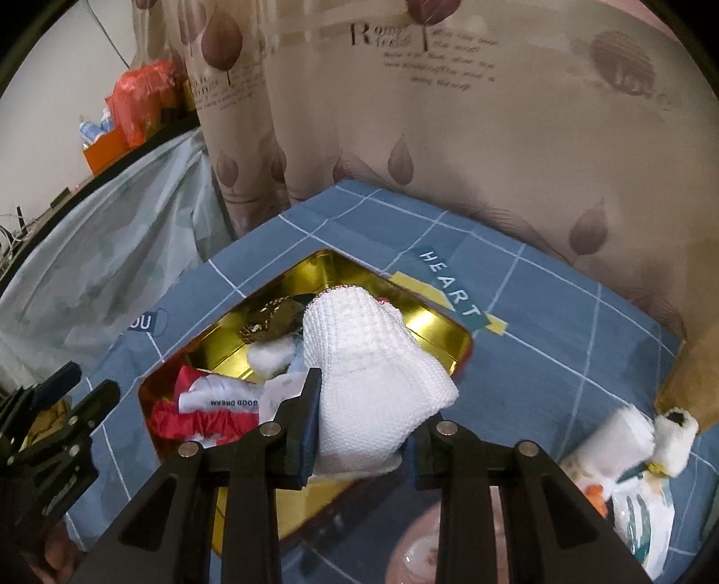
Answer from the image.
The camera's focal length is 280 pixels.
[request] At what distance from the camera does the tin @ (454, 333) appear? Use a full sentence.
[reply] The distance between the lens and the tin @ (454, 333) is 207 millimeters.
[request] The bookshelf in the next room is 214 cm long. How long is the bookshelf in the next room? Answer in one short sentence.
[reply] The bookshelf is 214 cm long.
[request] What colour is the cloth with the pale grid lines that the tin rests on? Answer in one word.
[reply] Blue
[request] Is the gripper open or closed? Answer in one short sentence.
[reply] The gripper is open, with its two jaws apart.
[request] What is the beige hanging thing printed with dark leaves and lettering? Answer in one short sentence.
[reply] It is a curtain.
